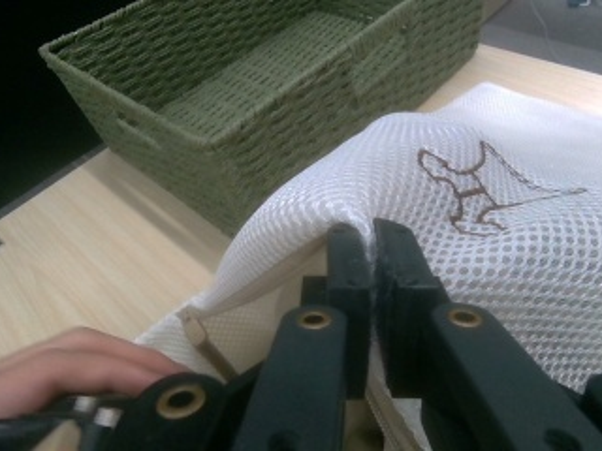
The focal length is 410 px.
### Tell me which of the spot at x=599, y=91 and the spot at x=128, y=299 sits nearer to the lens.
the spot at x=128, y=299

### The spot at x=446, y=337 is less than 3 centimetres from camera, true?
no

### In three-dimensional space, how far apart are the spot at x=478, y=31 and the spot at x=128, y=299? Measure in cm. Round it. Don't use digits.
forty-six centimetres

